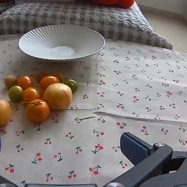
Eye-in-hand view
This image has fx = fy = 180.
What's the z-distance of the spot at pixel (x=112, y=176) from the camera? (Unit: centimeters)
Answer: The distance between the lens and the spot at pixel (x=112, y=176) is 23.1cm.
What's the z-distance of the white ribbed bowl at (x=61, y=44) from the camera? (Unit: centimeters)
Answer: The distance between the lens and the white ribbed bowl at (x=61, y=44) is 48.6cm.
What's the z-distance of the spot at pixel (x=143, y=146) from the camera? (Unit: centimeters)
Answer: The distance between the lens and the spot at pixel (x=143, y=146) is 10.5cm.
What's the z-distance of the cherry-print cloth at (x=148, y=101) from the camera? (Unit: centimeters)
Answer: The distance between the lens and the cherry-print cloth at (x=148, y=101) is 36.2cm.
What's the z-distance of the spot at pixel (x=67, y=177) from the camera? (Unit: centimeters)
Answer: The distance between the lens and the spot at pixel (x=67, y=177) is 22.2cm.
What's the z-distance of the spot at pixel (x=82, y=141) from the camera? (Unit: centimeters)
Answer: The distance between the lens and the spot at pixel (x=82, y=141) is 27.1cm.
